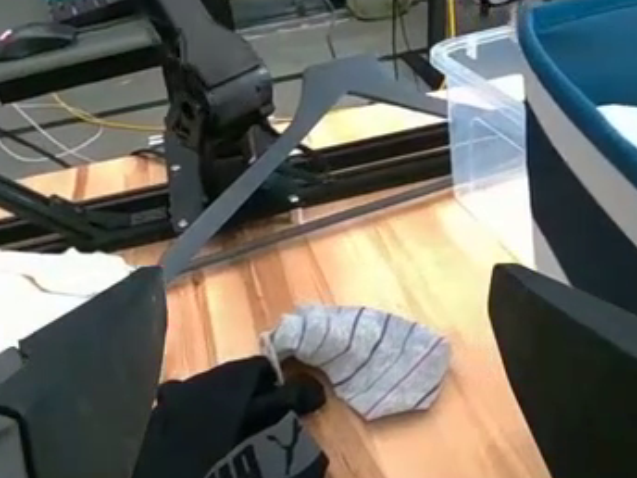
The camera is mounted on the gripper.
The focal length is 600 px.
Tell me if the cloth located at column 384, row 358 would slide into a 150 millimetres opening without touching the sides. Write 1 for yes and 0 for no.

1

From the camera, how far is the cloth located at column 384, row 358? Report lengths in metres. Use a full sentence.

The range from the camera to the cloth located at column 384, row 358 is 0.400 metres.

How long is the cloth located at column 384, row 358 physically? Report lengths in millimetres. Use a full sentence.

In the real world, the longest dimension of the cloth located at column 384, row 358 is about 104 millimetres.

